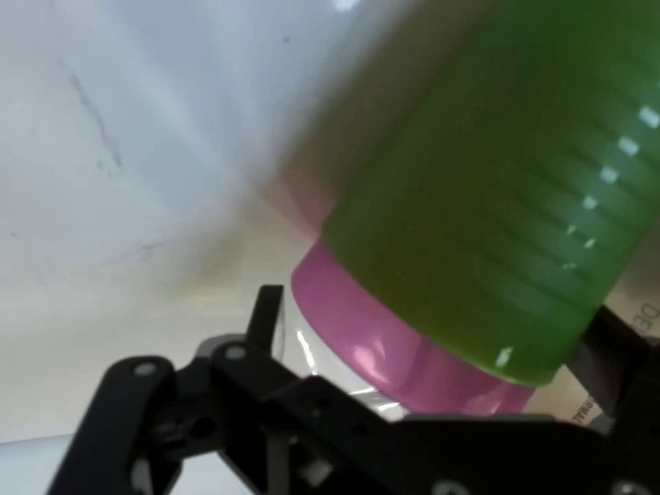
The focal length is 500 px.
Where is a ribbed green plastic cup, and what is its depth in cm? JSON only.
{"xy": [491, 221], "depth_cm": 11.7}
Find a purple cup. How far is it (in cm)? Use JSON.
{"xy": [415, 372], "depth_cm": 14.3}
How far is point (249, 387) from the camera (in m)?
0.102
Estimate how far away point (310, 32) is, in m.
0.133
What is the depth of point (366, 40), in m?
0.139
